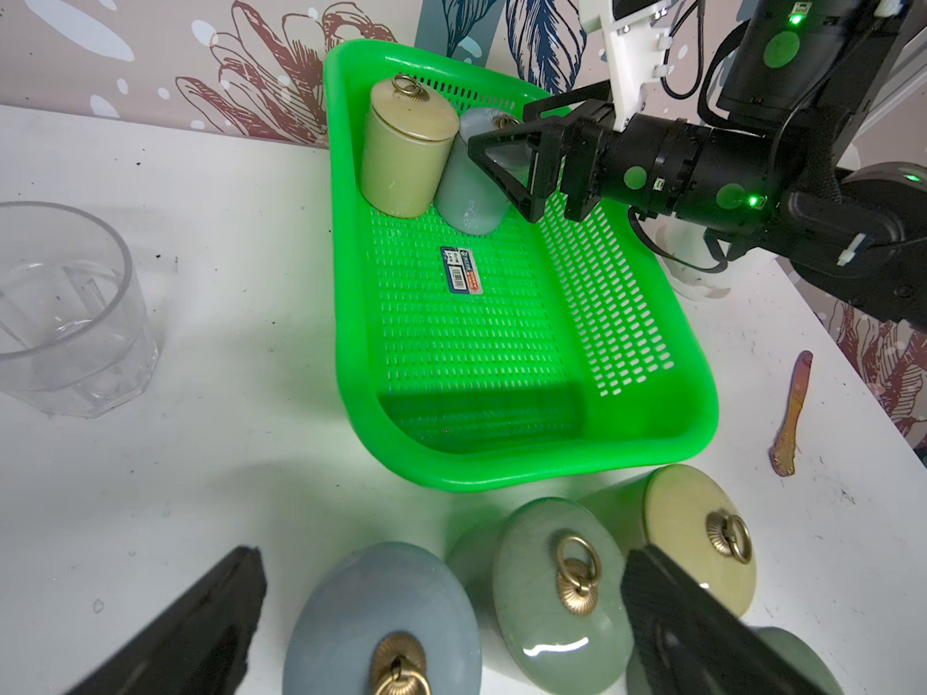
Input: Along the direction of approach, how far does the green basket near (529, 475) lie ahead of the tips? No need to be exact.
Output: Estimated 9 cm.
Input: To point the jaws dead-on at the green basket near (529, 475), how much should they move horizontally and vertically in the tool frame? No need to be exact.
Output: It's 4 cm right and 6 cm down.
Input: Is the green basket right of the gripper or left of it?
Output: Confirmed: right.
